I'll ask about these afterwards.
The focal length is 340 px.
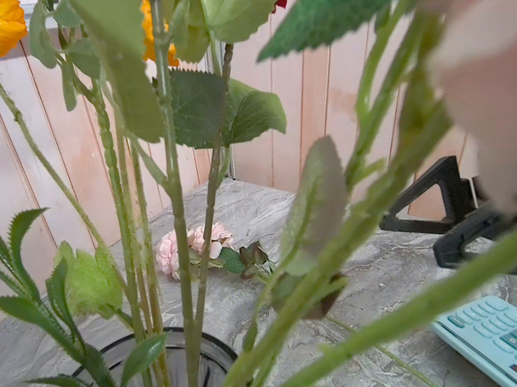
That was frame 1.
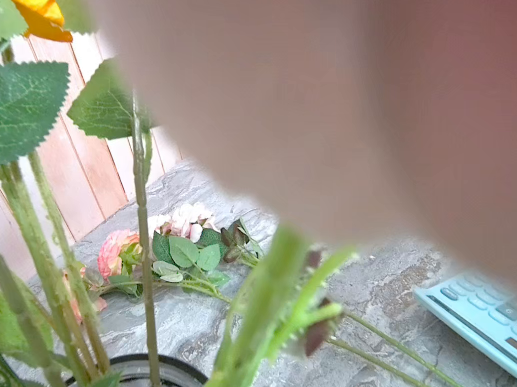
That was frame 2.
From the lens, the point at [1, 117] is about 0.098m away.
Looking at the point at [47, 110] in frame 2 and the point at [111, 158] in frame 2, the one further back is the point at [111, 158] in frame 2.
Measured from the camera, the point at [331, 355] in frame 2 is 0.364m away.
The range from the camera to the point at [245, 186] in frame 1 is 0.793m.
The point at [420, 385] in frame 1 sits 0.371m from the camera.
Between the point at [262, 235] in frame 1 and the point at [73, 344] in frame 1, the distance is 0.482m.
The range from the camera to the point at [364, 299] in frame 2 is 0.421m.
